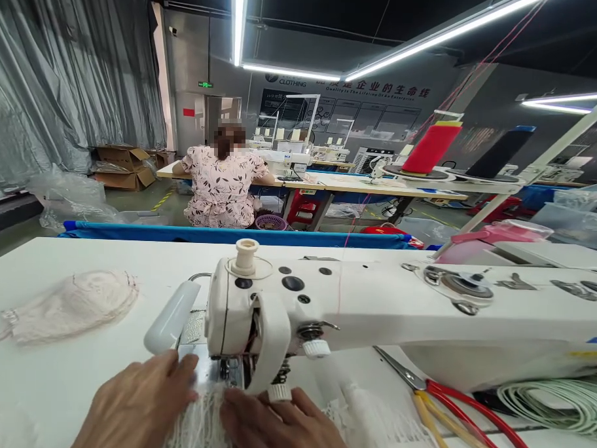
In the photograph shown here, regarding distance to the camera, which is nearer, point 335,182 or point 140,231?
point 140,231

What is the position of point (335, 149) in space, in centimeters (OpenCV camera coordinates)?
(48.0, -135.1, 300.3)

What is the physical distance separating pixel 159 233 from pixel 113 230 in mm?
136

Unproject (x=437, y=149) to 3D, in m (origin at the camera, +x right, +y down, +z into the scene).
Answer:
(0.226, -0.168, 0.415)

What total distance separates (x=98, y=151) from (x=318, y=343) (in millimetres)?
3253

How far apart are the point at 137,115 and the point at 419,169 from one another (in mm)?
4349

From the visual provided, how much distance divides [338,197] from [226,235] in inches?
67.97

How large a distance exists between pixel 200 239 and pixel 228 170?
502 mm

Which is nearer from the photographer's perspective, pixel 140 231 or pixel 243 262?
pixel 243 262

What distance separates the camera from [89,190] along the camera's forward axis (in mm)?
1474

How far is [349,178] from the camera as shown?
1.74 meters

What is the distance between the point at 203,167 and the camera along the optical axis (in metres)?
0.88

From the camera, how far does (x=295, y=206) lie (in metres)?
2.20

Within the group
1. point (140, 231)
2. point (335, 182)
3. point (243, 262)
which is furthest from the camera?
point (335, 182)

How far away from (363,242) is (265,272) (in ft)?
2.21

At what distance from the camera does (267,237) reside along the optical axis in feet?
2.10

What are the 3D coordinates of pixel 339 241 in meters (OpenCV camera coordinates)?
(0.131, 0.079, 0.733)

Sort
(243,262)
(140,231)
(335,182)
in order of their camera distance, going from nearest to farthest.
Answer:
(243,262) < (140,231) < (335,182)

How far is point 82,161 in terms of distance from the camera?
182.0 cm

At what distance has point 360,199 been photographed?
2282 millimetres

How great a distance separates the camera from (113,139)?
2389mm

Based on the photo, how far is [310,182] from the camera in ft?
4.79
